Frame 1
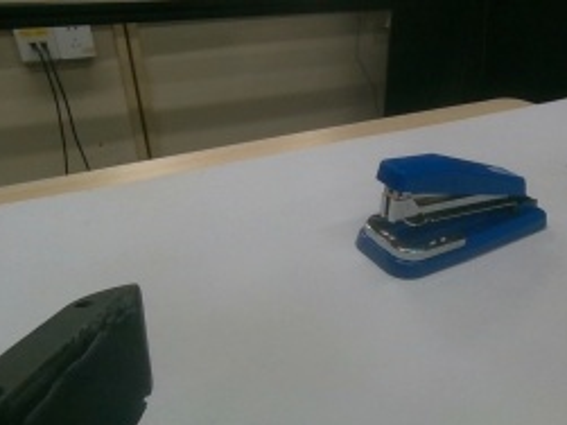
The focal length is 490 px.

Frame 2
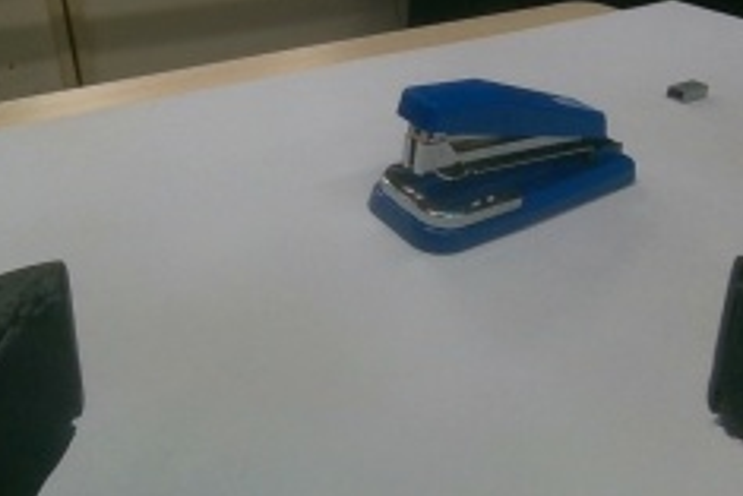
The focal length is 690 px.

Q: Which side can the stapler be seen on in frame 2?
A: right
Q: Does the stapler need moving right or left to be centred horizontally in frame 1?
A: left
